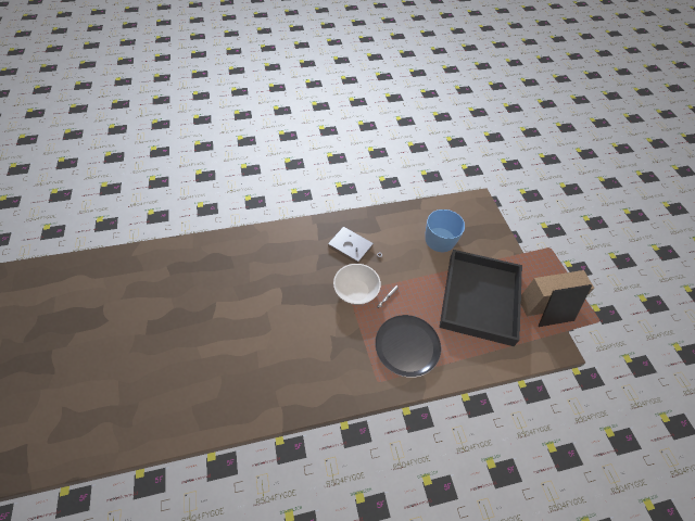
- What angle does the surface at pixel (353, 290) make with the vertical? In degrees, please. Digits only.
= 90
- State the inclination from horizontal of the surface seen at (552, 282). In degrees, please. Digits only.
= 0
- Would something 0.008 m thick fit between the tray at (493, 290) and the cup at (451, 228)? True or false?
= true
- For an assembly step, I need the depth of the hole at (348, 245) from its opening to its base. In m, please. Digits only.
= 0.006
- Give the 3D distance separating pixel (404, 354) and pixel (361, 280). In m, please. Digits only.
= 0.212
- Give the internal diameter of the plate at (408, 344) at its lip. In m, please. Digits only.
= 0.146
